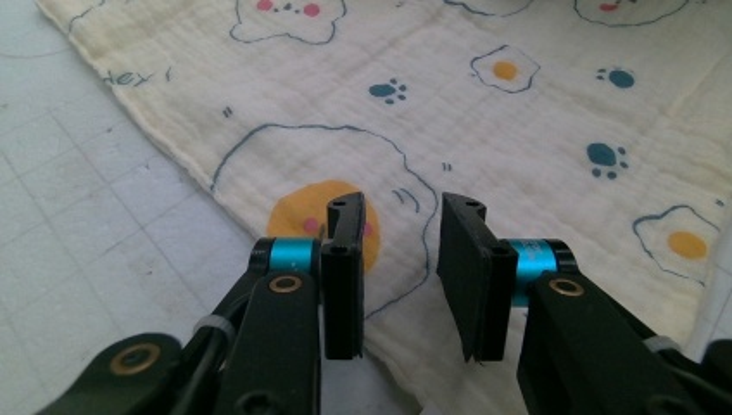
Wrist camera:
What depth would a depth sensor at the camera report for the printed cloth located at x=520, y=113?
About 15.2 cm from the camera.
How far away does the spot at pixel x=435, y=346 sit from the point where this was shot?
That's 10.3 cm.
From this vantage point, how far off is the spot at pixel x=653, y=26?
Looks like 18.9 cm.
